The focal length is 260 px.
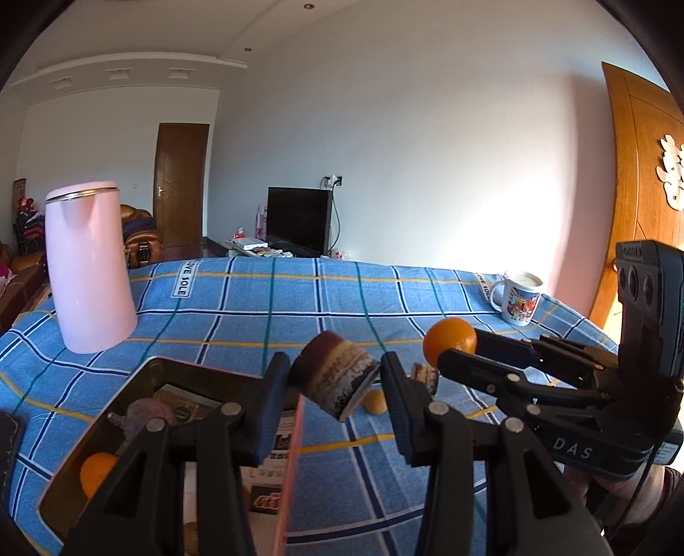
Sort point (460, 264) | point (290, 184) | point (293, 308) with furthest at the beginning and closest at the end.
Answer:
point (290, 184) > point (460, 264) > point (293, 308)

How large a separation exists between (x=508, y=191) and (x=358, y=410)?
1.221 meters

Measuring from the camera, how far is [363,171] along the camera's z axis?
5.100 feet

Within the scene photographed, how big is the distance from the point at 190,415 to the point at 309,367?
17.0cm

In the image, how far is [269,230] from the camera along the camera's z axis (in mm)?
2165

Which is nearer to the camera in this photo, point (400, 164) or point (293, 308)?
point (293, 308)

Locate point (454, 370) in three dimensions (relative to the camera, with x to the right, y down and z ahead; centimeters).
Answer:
(7.1, 4.6, 13.9)

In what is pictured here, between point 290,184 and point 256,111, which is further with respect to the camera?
point 256,111

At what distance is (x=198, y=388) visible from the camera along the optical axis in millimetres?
208

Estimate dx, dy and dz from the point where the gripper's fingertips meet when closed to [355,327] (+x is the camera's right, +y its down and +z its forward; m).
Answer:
(0.031, 0.018, 0.258)

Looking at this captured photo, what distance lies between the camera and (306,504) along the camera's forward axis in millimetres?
138

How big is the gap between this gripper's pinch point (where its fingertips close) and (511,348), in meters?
0.124

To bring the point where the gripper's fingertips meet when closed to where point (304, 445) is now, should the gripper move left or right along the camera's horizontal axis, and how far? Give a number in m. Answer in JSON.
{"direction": "left", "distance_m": 0.025}

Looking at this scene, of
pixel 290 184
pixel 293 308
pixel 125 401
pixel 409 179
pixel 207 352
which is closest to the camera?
pixel 125 401

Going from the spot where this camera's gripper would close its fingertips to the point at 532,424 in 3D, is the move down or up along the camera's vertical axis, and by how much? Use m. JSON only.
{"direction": "down", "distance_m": 0.019}

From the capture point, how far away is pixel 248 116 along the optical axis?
8.236 feet

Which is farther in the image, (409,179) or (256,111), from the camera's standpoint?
(256,111)

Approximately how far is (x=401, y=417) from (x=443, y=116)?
4.945ft

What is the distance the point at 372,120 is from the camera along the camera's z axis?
1398 millimetres

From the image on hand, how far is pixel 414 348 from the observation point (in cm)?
34.9

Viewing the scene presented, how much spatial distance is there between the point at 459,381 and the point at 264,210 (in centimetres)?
244.3

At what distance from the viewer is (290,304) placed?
41.1cm

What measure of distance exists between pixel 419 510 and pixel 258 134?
3.074m

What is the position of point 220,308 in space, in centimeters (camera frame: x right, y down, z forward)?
(-17.6, 2.4, 37.8)

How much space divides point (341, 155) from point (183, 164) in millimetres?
3165

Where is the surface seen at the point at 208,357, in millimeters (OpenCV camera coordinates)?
(-148, 76, 277)

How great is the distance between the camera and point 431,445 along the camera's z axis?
64 millimetres
